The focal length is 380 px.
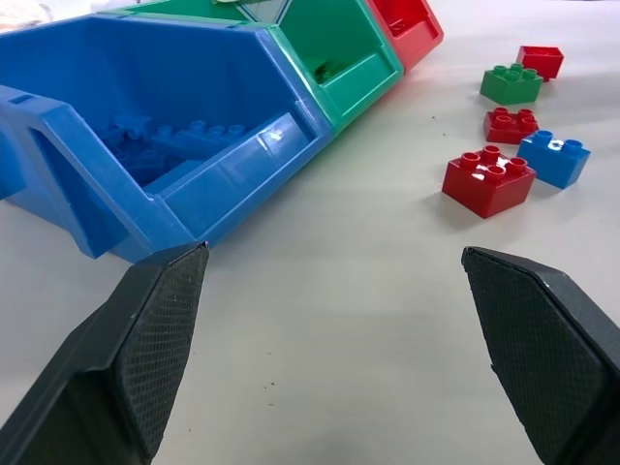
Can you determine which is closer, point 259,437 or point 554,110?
point 259,437

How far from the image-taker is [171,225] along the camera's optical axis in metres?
0.14

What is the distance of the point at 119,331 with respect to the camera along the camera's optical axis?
0.198 ft

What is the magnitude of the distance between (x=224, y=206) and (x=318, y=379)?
2.95 inches

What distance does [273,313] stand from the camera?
148mm

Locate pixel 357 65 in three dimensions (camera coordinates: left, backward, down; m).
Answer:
(-0.035, -0.263, -0.118)

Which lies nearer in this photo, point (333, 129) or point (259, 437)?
point (259, 437)

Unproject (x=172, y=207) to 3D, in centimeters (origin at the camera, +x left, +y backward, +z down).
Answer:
(5.0, -14.1, -1.0)

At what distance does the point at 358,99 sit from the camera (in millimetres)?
248

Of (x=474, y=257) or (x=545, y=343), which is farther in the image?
(x=474, y=257)

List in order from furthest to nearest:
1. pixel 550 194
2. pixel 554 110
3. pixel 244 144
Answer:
pixel 554 110
pixel 550 194
pixel 244 144

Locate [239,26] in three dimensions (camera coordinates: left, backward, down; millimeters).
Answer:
(37, -207, -114)

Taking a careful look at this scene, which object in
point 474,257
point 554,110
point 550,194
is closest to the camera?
point 474,257

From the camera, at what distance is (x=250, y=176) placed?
16.6cm

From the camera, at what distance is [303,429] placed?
0.11 meters

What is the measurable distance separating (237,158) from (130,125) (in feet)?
0.43

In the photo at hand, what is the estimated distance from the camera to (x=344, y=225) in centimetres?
19.4

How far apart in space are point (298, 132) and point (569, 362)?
0.16 meters

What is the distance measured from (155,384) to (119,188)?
8.8cm

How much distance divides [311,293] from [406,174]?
116 millimetres

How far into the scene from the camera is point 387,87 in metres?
0.28

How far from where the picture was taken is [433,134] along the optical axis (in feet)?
0.91

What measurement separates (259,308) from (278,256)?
1.26 inches
